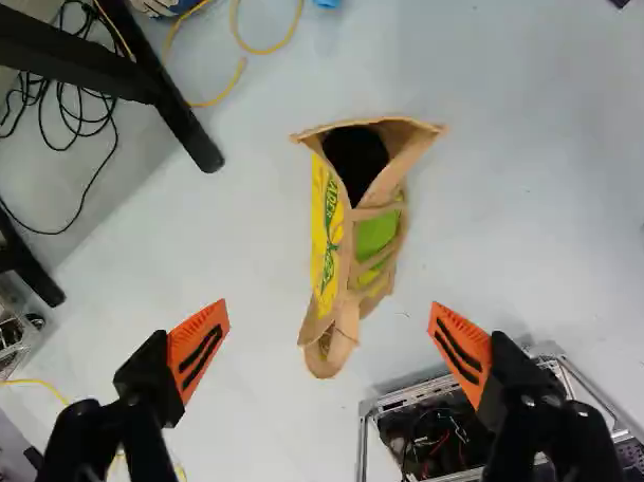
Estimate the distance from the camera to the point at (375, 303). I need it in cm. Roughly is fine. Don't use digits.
sixty-two centimetres
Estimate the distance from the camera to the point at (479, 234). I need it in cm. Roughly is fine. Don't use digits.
sixty-five centimetres
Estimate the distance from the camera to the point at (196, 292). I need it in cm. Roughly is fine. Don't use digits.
eighty-five centimetres
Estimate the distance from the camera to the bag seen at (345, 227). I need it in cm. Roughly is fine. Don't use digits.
forty-one centimetres
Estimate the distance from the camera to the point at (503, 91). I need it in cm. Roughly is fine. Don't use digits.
fifty-seven centimetres
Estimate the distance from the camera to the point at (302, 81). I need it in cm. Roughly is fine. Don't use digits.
sixty-five centimetres
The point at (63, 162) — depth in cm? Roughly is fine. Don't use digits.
eighty-four centimetres
